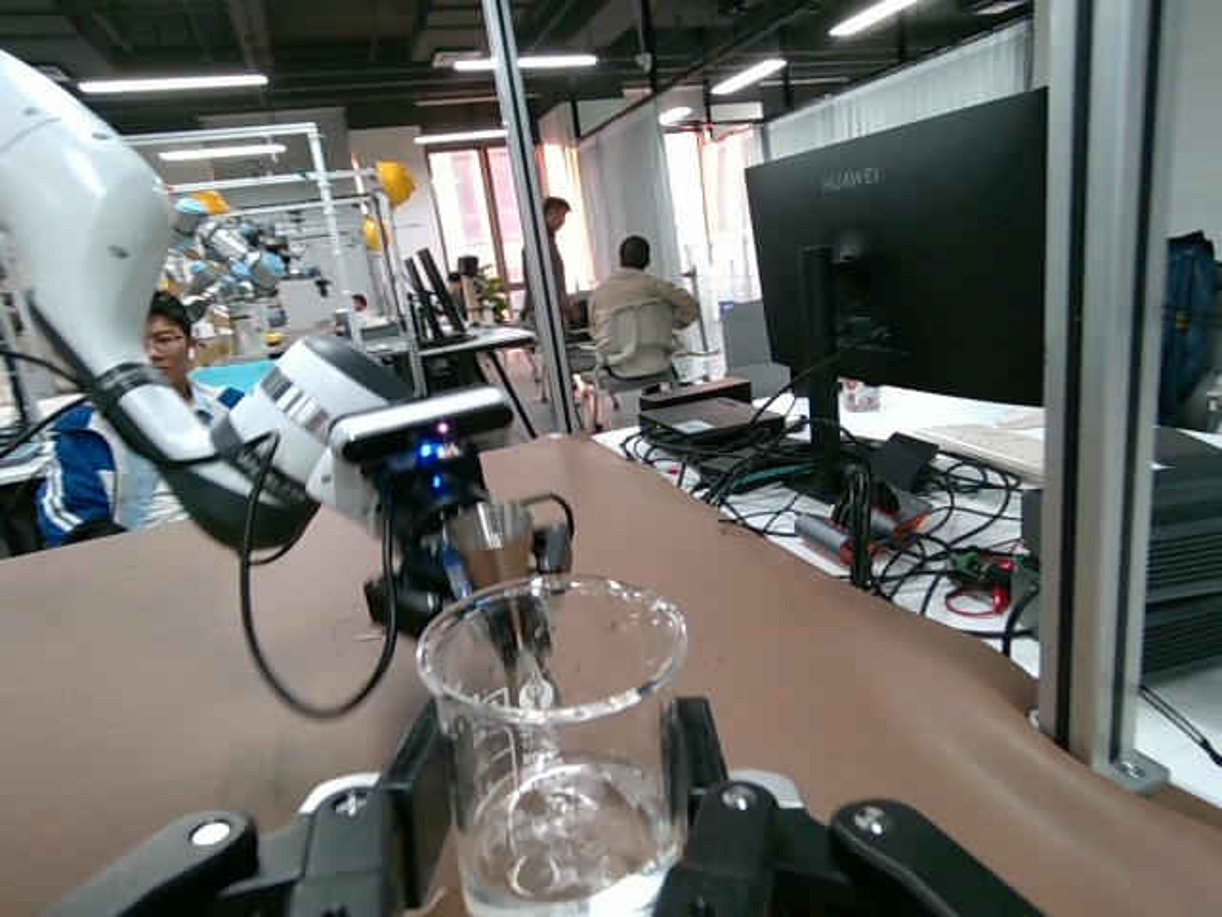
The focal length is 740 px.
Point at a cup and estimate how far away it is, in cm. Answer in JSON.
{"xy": [548, 669], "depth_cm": 16.2}
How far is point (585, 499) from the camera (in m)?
1.10
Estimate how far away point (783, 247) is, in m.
1.10
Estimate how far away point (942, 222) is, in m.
0.82
